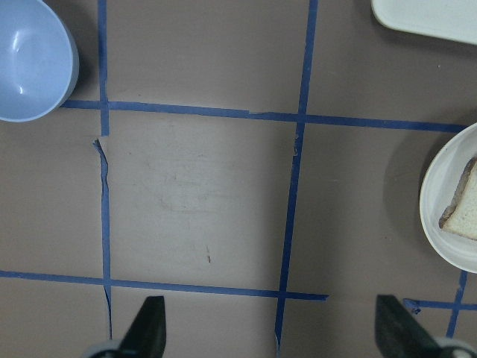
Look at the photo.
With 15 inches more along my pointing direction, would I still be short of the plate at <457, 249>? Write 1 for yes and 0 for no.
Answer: 0
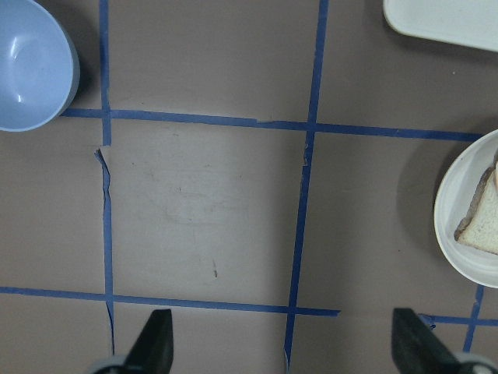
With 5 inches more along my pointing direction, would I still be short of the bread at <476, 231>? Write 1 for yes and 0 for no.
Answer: 1
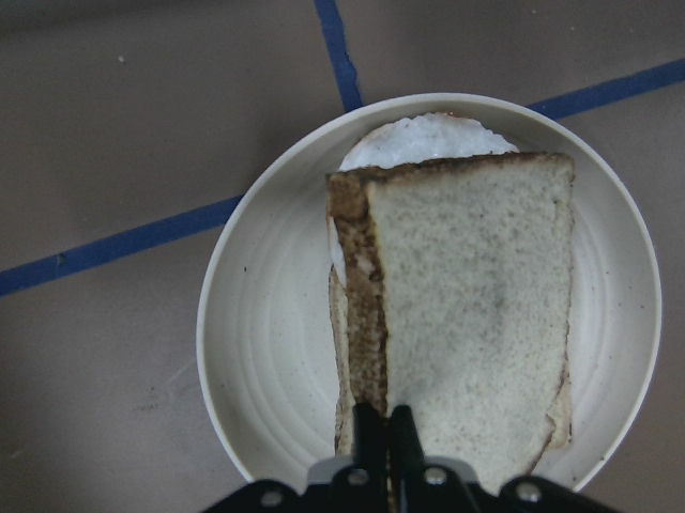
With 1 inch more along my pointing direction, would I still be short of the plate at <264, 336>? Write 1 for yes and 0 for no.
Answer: 1
